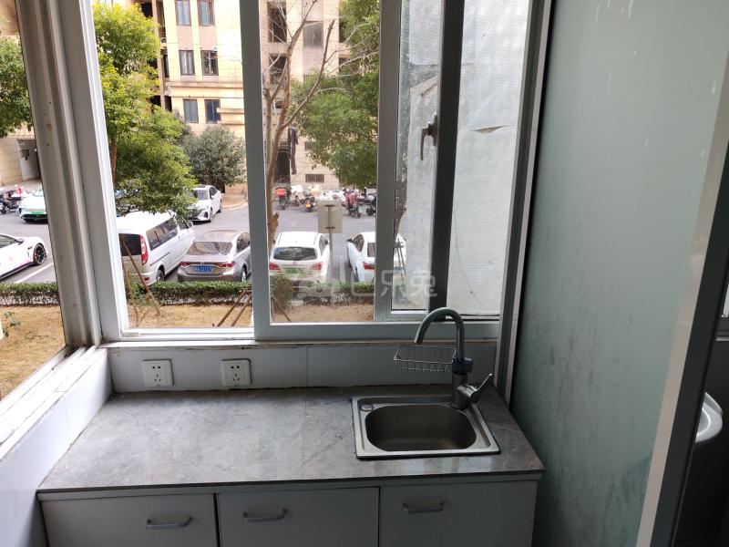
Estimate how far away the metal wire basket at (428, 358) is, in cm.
175.3
